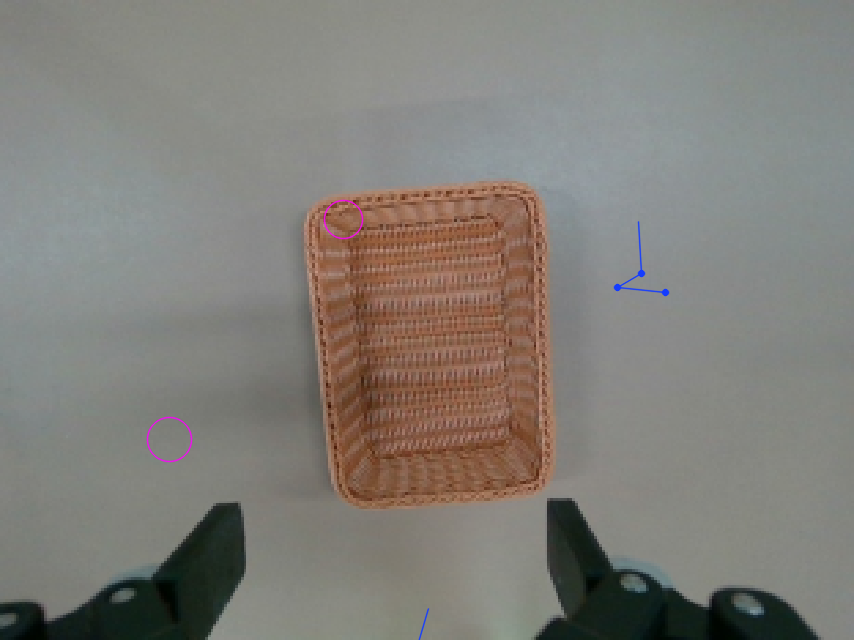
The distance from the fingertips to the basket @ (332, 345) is 15.9 inches.
